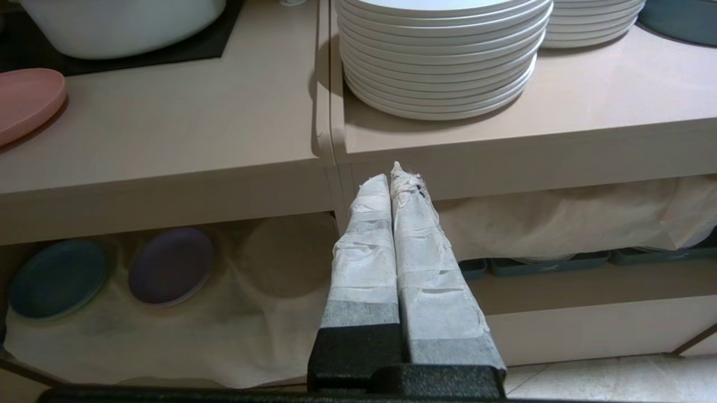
Depth of the spot at pixel (x=498, y=316) from the viewer? Answer in inches. Answer in a sentence. The z-distance from the camera to the spot at pixel (x=498, y=316) is 29.6 inches.
For this photo, is the spot at pixel (x=504, y=291) or the spot at pixel (x=527, y=367) closer to the camera? Answer in a sentence. In this photo, of the spot at pixel (x=504, y=291) and the spot at pixel (x=527, y=367), the one closer to the camera is the spot at pixel (x=504, y=291).
The spot at pixel (x=105, y=274) — depth? Answer in inches. Answer in a sentence. The scene depth at the spot at pixel (x=105, y=274) is 31.9 inches.
What's the camera depth reading for the spot at pixel (x=562, y=308)? Answer in inches. Answer in a sentence. The spot at pixel (x=562, y=308) lies at roughly 29.4 inches from the camera.
How far back from the lens is the spot at pixel (x=287, y=106)? Answer in inches. Answer in a sentence. The range from the camera to the spot at pixel (x=287, y=106) is 18.2 inches.
how about the spot at pixel (x=195, y=251), is it farther than 60 inches from the camera
Write 1 for yes and 0 for no. 0
